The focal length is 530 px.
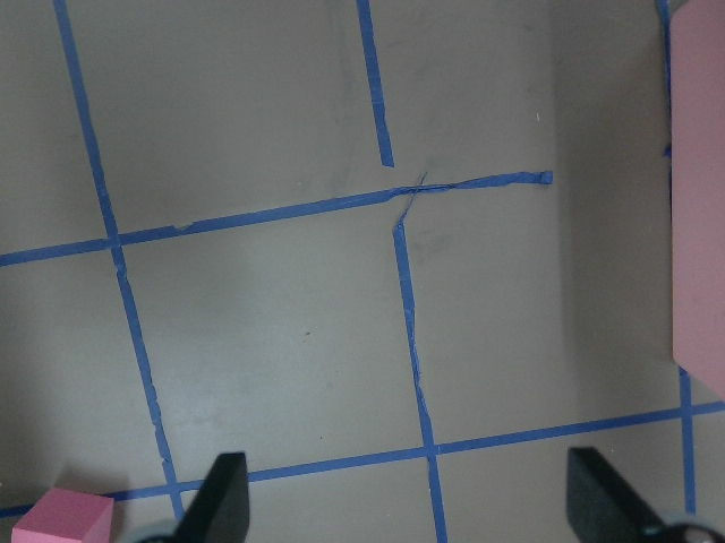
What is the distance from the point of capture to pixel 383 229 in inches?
17.69

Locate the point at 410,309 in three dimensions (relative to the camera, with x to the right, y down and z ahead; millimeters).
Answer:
(41, 32, 462)

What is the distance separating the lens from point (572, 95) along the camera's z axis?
430 mm

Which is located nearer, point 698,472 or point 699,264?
point 699,264

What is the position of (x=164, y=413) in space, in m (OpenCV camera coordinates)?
(-0.182, 0.128, 0.480)

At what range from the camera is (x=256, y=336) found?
46.6 centimetres

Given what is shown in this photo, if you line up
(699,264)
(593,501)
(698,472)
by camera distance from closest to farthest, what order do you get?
(593,501) < (699,264) < (698,472)

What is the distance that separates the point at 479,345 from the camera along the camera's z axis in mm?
468

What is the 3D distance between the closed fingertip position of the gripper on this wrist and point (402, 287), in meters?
0.30

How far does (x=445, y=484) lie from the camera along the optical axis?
0.49m

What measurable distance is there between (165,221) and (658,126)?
420 millimetres

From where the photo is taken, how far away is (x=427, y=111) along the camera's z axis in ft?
1.42

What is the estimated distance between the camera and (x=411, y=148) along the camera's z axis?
43.7 cm

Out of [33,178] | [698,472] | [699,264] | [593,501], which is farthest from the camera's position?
[698,472]

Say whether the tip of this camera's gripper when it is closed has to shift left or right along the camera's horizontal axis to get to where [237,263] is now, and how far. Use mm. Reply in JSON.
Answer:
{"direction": "left", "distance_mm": 121}

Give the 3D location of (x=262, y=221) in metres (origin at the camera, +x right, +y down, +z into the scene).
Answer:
(-0.086, -0.045, 0.448)

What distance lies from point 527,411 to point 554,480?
75 millimetres

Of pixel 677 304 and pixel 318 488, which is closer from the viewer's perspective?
pixel 677 304

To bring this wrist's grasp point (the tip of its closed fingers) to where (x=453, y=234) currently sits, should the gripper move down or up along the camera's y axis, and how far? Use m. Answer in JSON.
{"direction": "up", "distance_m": 0.091}

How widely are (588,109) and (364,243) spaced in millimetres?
215

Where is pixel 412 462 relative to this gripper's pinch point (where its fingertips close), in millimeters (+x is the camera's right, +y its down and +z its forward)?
(33, 118, 327)

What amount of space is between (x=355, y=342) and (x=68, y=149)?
29.1 cm

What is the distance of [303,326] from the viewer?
1.524 ft

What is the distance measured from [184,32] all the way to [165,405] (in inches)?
12.67

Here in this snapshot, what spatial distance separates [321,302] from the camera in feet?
1.51

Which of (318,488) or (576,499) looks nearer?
(576,499)

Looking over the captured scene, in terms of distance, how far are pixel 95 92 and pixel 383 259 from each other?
0.900 feet
